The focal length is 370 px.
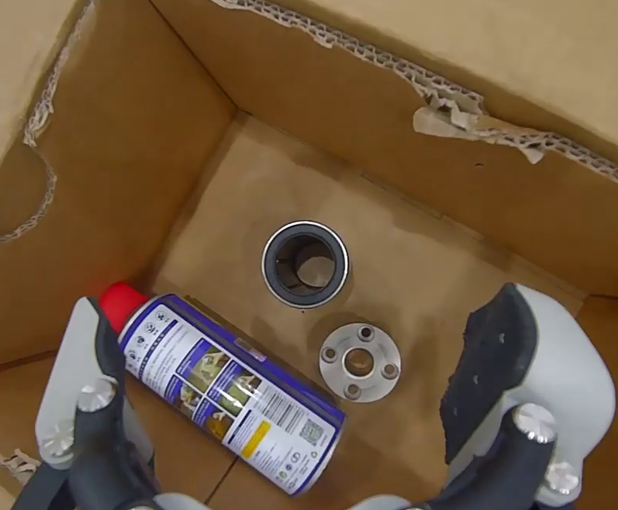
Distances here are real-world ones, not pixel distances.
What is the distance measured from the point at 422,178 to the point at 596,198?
0.326 feet

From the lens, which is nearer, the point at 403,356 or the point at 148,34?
the point at 148,34

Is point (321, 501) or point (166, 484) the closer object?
point (166, 484)

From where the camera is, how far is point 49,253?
19.9cm

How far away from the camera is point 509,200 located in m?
0.179

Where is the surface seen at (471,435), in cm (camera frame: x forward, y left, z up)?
(7.6, -3.5, -3.9)

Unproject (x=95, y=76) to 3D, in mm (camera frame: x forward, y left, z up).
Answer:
(169, 99, 82)

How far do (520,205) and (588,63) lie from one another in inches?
2.99

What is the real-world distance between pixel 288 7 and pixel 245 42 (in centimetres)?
4.0

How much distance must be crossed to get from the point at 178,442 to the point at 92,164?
0.180 m

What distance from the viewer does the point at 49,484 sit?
7.1 centimetres

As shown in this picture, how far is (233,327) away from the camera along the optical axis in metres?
0.292

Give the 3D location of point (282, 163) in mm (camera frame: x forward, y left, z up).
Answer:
(292, 22, 69)

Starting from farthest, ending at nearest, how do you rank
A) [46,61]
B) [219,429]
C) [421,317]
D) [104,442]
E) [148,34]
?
1. [421,317]
2. [219,429]
3. [148,34]
4. [46,61]
5. [104,442]

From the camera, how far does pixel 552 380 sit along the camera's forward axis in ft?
0.223

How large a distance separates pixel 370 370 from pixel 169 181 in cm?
19.6

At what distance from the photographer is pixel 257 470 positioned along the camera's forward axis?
0.803ft

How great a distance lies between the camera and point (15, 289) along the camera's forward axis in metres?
0.189

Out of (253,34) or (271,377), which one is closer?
(253,34)

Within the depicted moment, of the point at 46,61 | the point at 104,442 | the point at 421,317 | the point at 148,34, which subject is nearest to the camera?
the point at 104,442

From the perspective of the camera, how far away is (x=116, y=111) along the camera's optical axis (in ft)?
0.625

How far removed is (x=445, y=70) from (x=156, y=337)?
21.6cm

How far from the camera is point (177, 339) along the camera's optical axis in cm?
23.6
